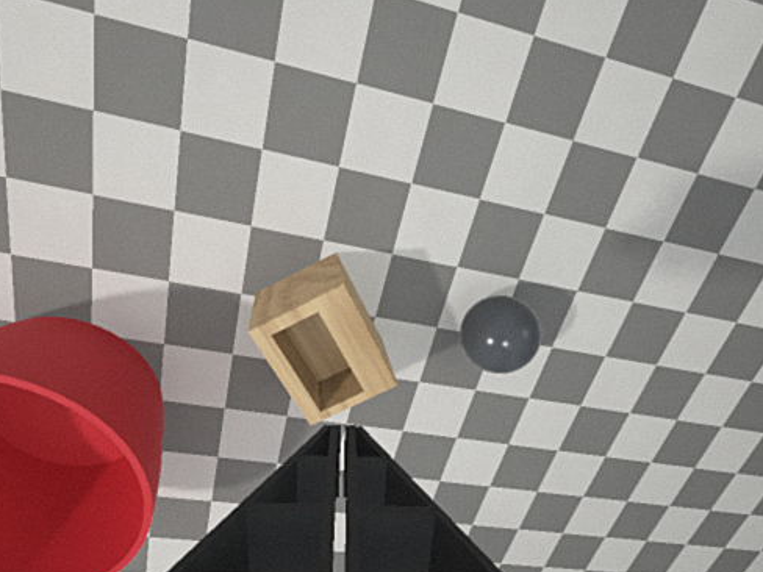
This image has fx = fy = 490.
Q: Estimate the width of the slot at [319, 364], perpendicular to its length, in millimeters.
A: 25 mm
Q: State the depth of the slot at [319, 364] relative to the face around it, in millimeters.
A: 28 mm
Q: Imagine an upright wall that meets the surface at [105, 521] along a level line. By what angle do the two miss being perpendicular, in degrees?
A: 80 degrees
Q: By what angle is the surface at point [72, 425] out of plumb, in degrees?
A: 90 degrees
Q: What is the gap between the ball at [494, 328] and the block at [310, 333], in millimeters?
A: 41 mm
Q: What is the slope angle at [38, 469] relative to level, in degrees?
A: 76 degrees
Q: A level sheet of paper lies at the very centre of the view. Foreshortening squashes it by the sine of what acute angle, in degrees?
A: 67 degrees
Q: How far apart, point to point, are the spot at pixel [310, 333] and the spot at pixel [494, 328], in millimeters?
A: 95 mm
